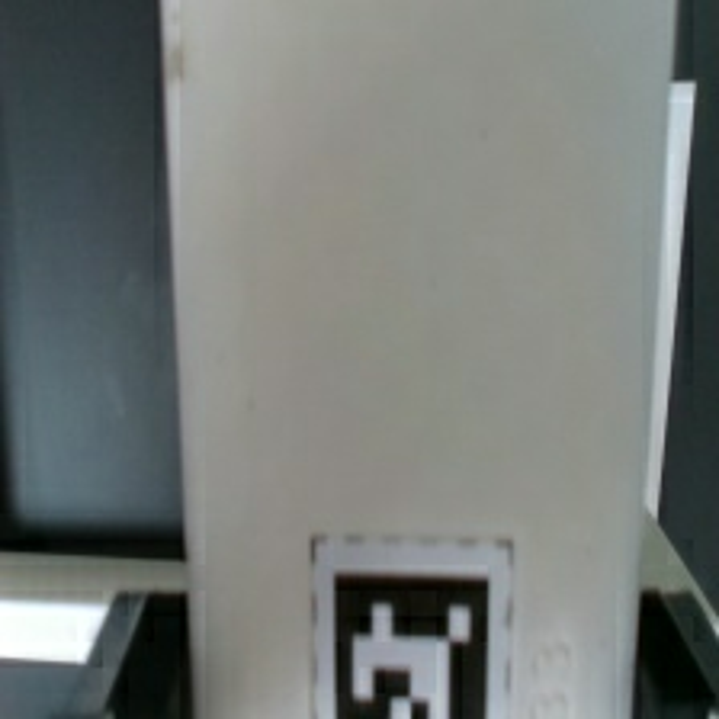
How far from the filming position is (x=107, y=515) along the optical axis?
0.297 meters

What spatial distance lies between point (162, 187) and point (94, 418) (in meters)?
0.086

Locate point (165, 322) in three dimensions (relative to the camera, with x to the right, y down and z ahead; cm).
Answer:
(-11.0, -1.0, 27.9)

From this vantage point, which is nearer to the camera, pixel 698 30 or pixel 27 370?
pixel 698 30

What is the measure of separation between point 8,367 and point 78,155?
0.082 m

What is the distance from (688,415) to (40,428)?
362mm

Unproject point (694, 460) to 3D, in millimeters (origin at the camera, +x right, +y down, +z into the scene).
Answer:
(184, 33, 283)

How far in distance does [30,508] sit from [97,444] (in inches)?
1.92

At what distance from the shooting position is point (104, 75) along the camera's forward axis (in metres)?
0.259

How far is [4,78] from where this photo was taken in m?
0.260

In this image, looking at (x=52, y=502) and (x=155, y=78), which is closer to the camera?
(x=155, y=78)

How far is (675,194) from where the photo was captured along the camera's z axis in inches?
9.62

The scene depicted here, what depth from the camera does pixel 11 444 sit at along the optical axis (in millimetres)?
290

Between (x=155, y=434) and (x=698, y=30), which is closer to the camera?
(x=698, y=30)

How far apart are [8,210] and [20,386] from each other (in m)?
0.055

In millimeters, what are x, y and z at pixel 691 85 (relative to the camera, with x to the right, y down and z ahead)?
(158, -73, 245)

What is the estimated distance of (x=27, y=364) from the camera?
28.3 centimetres

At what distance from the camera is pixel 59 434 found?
28.9cm

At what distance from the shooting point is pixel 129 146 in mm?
264

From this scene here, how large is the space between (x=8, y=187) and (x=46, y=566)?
0.119m

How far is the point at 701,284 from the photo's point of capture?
0.879ft
